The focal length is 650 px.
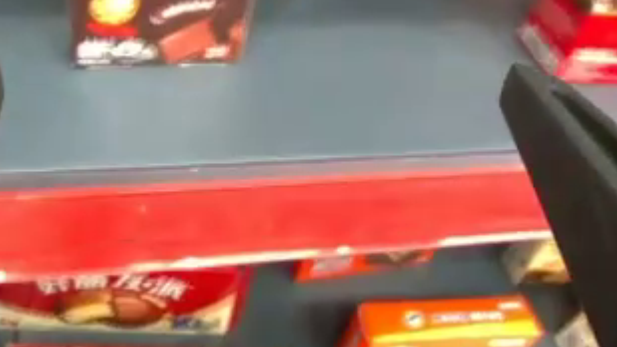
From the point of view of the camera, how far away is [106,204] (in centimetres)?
27.4

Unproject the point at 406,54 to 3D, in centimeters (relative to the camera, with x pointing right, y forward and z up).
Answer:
(5.5, 38.6, 6.9)

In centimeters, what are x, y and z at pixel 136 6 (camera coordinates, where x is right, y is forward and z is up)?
(-8.2, 29.8, 7.9)

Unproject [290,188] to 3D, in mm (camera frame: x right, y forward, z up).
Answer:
(-9, 300, -6)

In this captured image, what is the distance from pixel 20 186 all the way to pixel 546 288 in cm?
70.0

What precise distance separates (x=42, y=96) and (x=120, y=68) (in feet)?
0.143

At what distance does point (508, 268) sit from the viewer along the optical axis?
0.834 m

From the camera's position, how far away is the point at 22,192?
10.34 inches

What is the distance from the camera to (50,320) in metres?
0.628

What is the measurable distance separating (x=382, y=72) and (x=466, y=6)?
108mm

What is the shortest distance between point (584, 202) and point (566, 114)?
0.63 inches

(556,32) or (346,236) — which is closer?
(346,236)

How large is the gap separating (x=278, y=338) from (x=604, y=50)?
1.430ft

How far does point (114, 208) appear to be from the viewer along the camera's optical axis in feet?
0.906

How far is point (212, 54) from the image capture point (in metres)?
0.334

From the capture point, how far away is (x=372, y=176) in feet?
1.032

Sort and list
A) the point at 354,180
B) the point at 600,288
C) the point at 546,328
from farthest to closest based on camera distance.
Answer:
the point at 546,328 > the point at 354,180 > the point at 600,288

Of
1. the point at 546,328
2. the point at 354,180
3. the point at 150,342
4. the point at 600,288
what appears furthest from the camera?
the point at 546,328

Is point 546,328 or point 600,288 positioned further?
point 546,328

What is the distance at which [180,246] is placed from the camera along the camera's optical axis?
0.295 m

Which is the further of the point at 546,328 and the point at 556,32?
the point at 546,328

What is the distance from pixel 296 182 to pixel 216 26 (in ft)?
0.295

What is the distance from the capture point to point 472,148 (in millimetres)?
342
